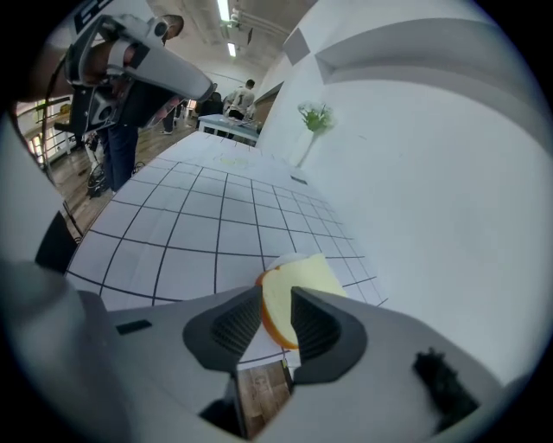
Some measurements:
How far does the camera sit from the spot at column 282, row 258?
approximately 21 cm
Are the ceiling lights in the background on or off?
The ceiling lights are on.
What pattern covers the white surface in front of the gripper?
It has a grid of dark lines forming squares.
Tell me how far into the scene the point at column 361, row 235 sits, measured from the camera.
approximately 37 cm
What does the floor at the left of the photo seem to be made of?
The floor seems to be made of wood or wood-look planks.
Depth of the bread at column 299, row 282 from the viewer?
approximately 17 cm
